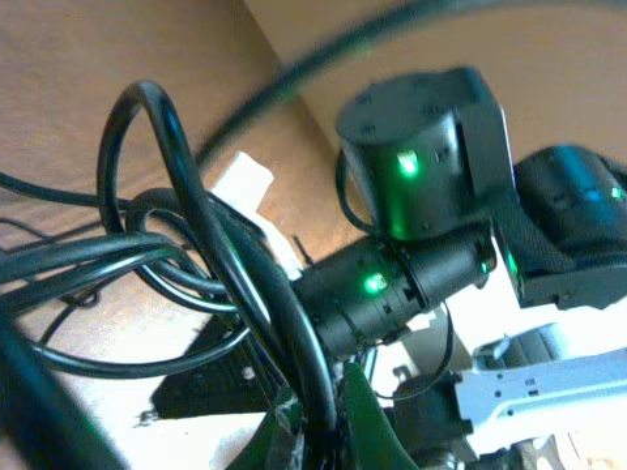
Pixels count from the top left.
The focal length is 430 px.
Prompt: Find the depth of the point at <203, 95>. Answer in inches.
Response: Around 22.2 in.

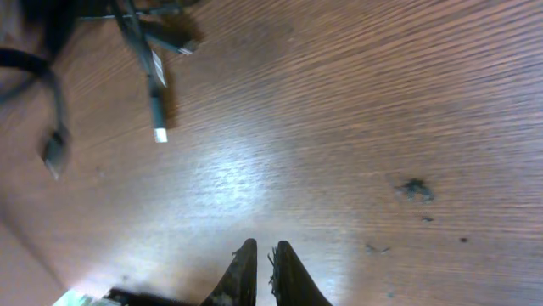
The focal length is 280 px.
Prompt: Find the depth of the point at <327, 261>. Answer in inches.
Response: Around 8.0 in.

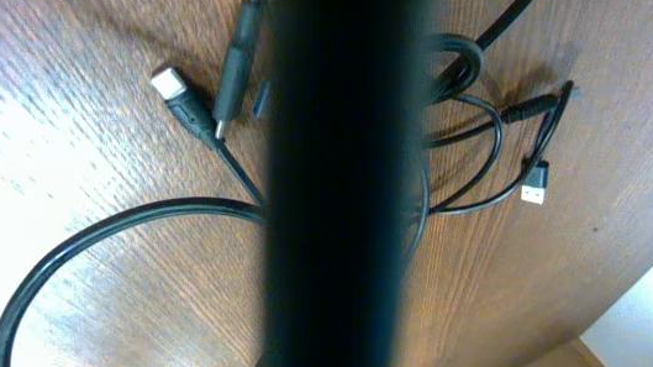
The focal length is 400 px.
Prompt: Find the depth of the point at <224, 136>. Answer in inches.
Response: Around 5.5 in.

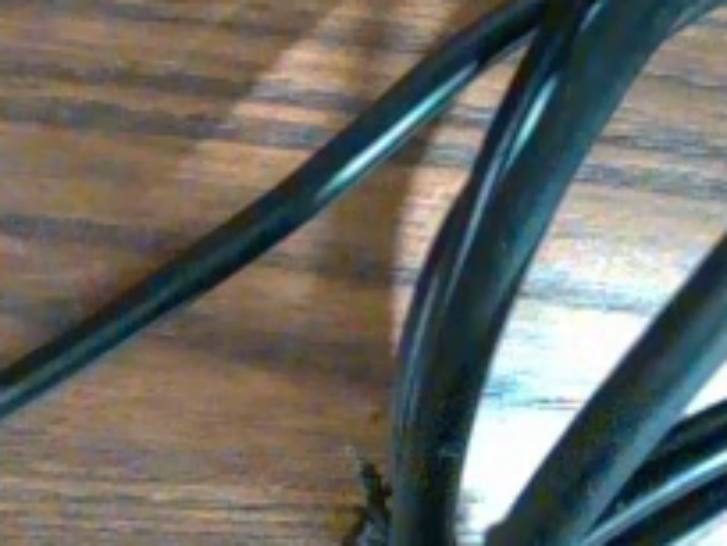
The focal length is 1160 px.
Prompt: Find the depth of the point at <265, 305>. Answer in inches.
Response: Around 3.9 in.

